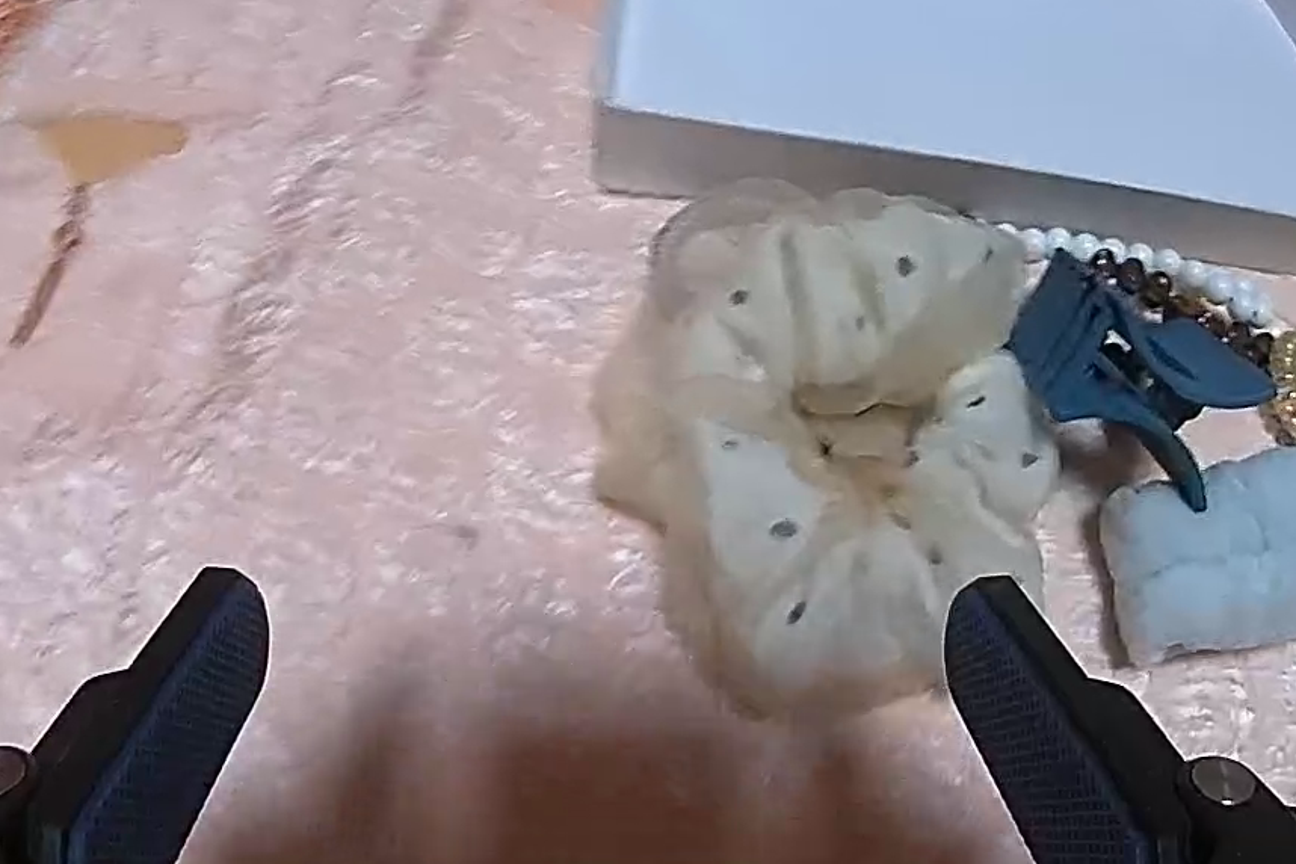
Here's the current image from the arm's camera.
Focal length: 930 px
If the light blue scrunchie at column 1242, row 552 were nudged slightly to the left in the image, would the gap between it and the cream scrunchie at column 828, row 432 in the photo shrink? Yes.
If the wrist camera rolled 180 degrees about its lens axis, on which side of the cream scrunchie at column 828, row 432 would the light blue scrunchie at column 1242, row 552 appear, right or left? Left.
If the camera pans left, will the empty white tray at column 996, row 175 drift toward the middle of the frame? No.
